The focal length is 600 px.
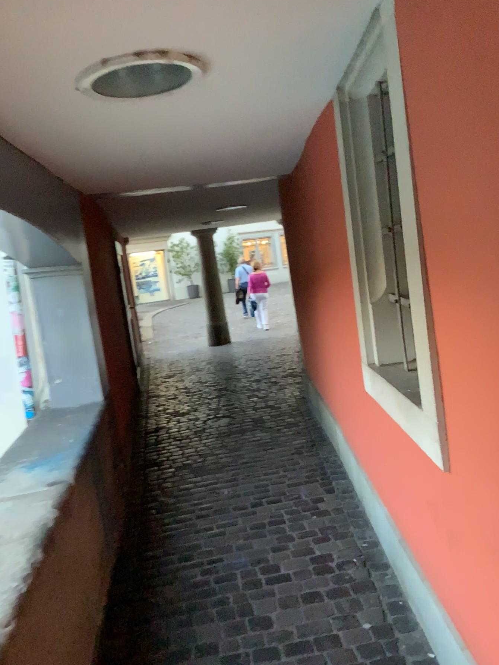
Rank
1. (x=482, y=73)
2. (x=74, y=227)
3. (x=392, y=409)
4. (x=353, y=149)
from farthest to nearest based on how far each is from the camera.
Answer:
(x=74, y=227)
(x=353, y=149)
(x=392, y=409)
(x=482, y=73)

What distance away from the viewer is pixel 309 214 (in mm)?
4076

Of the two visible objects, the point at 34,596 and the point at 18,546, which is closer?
the point at 34,596

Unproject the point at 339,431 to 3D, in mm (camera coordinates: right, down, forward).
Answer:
(575, 633, 3824)

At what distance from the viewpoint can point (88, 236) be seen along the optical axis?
12.4 ft

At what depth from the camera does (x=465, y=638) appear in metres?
1.56

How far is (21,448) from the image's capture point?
2892 millimetres

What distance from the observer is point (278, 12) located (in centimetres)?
146

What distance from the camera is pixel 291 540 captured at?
9.53 ft

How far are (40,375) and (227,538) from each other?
5.53 feet

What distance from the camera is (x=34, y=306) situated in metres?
3.68

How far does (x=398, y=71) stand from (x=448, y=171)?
37 centimetres

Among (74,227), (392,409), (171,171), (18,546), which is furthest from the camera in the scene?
(171,171)

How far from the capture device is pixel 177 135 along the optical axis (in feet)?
8.37

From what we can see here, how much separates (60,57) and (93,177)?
6.23 ft

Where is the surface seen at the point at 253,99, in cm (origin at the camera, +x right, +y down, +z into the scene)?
(1, -86, 218)

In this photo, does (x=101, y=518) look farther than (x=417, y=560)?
Yes

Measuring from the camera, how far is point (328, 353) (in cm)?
365

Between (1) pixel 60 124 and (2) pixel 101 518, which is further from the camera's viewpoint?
(2) pixel 101 518

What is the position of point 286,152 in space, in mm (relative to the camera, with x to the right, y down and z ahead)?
(215, -1041, 3420)

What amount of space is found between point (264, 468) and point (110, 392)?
1.12m

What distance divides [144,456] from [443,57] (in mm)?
3787

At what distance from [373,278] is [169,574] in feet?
5.26
